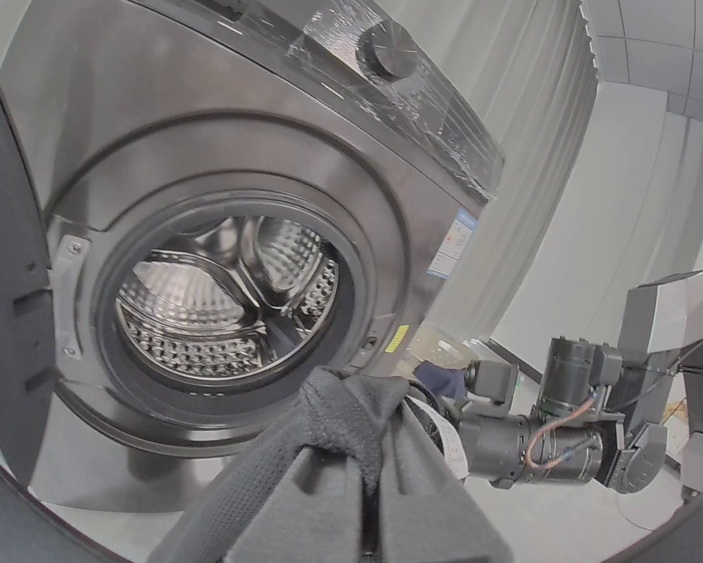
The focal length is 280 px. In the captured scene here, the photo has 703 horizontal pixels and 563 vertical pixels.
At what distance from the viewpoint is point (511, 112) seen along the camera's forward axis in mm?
1084

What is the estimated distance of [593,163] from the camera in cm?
173.2

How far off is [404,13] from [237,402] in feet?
3.543

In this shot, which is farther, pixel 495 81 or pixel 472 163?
pixel 495 81

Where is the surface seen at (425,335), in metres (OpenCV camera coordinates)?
(0.294, 0.222, 1.087)

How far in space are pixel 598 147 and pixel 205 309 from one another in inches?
117.07

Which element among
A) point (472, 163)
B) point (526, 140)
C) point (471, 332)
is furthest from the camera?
point (471, 332)

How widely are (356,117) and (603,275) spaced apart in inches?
98.63

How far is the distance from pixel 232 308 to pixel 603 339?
254.1 centimetres

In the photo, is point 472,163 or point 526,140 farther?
point 526,140

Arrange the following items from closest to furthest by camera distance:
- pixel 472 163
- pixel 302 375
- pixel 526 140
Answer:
pixel 472 163 → pixel 302 375 → pixel 526 140

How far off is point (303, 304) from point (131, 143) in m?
0.530

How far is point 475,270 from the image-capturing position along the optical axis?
1608 mm

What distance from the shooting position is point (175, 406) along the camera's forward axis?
0.301 m

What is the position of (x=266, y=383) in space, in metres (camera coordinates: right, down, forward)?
(-0.134, 0.162, 0.422)

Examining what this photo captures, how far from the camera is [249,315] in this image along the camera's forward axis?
0.633 meters

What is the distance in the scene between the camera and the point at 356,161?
264 mm

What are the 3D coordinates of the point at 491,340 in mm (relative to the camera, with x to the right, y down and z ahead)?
(1249, 554, 2317)

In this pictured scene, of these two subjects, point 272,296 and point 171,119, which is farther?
point 272,296

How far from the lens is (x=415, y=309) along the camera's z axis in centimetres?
43.6

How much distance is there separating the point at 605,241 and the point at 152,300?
275.2cm

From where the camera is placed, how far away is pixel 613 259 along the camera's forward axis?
1.661m

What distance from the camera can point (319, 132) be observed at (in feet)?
0.736
